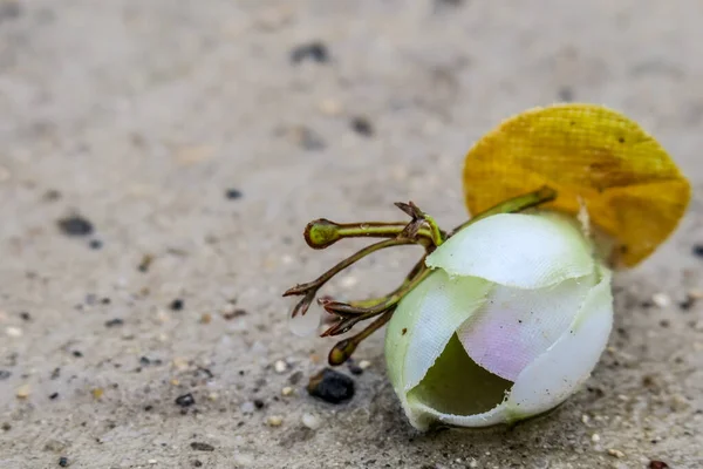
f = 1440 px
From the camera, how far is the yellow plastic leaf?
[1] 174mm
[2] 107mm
1
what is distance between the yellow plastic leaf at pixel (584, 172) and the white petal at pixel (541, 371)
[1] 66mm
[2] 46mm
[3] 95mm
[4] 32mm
4
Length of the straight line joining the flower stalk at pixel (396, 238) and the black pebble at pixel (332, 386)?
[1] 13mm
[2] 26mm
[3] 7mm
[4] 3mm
2
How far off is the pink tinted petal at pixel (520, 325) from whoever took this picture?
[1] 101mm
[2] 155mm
2
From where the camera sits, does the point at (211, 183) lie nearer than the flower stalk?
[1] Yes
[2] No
2
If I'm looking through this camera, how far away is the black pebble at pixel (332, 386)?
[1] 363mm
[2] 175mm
2
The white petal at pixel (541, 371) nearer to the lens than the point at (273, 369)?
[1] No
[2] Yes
2
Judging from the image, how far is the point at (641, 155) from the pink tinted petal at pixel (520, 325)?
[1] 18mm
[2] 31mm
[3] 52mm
2
